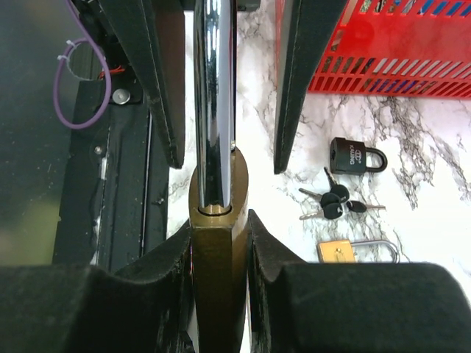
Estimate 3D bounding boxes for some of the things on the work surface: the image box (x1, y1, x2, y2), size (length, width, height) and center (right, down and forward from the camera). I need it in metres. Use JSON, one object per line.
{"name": "black key", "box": [300, 203, 344, 220], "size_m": [0.061, 0.021, 0.017], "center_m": [0.129, 0.058, 0.427]}
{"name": "black key", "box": [319, 192, 341, 209], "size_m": [0.027, 0.017, 0.017], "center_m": [0.140, 0.035, 0.435]}
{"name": "black padlock", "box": [330, 138, 388, 175], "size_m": [0.084, 0.055, 0.028], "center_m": [0.189, -0.025, 0.451]}

